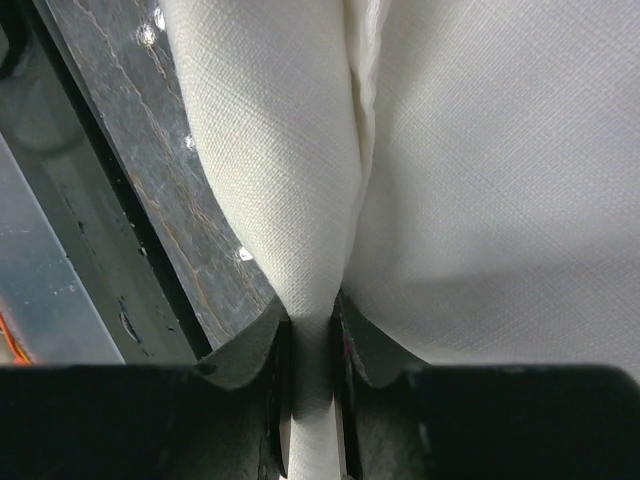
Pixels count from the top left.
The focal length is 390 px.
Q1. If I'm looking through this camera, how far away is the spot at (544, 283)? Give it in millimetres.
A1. Approx. 103 mm

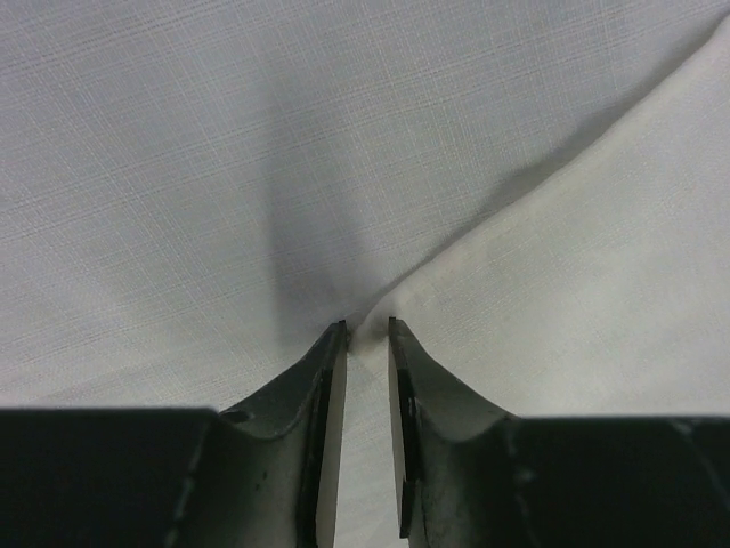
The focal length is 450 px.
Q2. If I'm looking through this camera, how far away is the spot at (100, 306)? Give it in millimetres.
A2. Approx. 137 mm

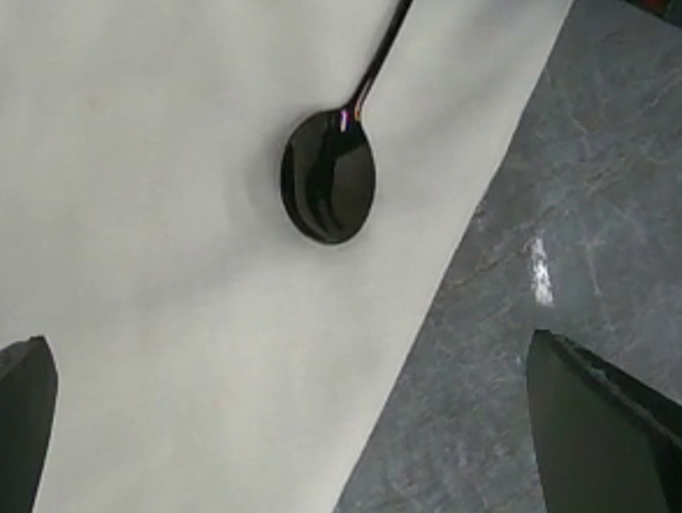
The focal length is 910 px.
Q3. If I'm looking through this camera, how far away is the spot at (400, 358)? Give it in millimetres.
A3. Approx. 349 mm

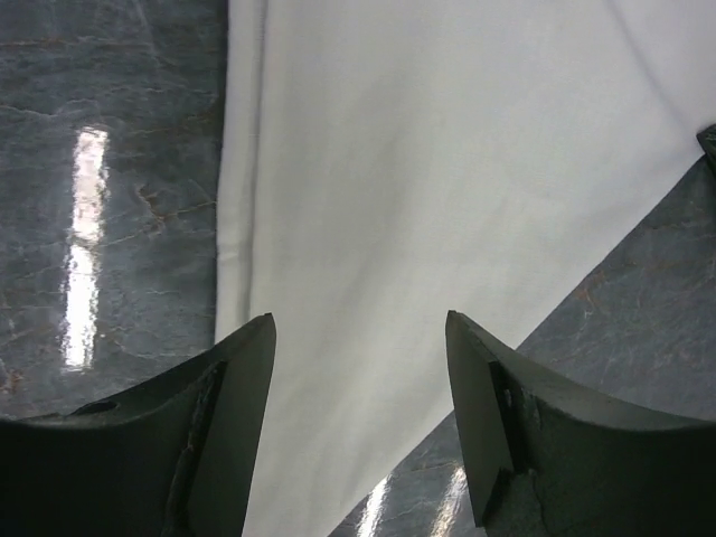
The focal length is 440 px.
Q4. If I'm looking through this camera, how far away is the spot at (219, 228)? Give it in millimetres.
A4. Approx. 194 mm

